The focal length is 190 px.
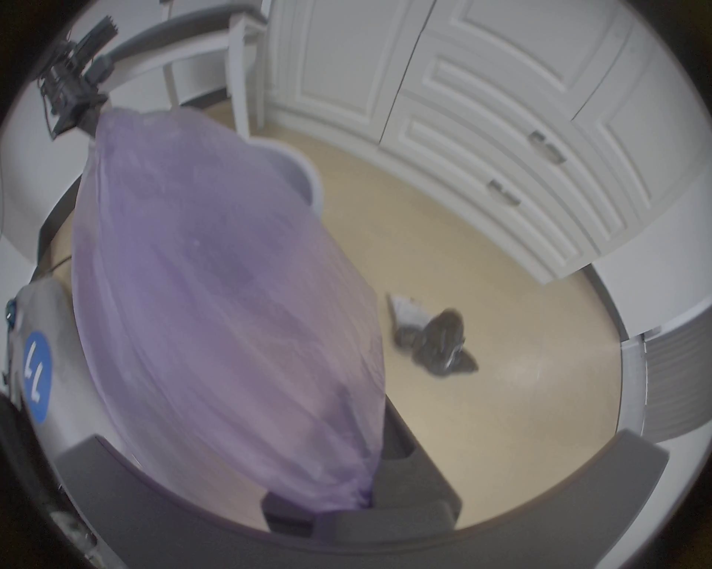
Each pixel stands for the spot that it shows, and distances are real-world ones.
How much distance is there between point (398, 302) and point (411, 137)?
0.47m

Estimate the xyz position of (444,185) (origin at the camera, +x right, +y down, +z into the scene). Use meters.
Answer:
(0.279, -0.314, 0.531)

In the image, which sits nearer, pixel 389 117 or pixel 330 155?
pixel 389 117

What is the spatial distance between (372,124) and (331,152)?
171 millimetres

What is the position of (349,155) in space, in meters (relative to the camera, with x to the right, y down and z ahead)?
(-0.019, -0.454, 0.597)

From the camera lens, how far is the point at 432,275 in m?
0.46

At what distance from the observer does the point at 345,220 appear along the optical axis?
1.527ft

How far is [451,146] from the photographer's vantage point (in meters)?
0.42

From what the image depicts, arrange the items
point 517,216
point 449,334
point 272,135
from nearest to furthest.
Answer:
point 449,334
point 517,216
point 272,135

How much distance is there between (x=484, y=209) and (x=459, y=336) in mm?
490

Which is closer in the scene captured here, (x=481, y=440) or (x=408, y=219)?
(x=481, y=440)

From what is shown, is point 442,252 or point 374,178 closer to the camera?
point 442,252

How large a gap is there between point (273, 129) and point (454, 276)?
0.84 meters

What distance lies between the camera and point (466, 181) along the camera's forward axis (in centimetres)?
47.5

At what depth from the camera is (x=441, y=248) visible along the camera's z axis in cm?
49.8

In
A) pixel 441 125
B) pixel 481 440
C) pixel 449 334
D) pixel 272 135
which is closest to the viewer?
pixel 449 334

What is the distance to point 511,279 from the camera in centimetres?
52.5

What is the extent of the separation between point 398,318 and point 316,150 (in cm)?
61.2

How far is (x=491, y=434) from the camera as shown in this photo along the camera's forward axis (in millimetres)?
325

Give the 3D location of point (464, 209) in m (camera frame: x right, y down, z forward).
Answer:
(0.359, -0.246, 0.555)

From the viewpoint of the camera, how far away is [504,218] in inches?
19.10

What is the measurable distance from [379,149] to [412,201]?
20.7 centimetres

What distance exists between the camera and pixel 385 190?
548 mm
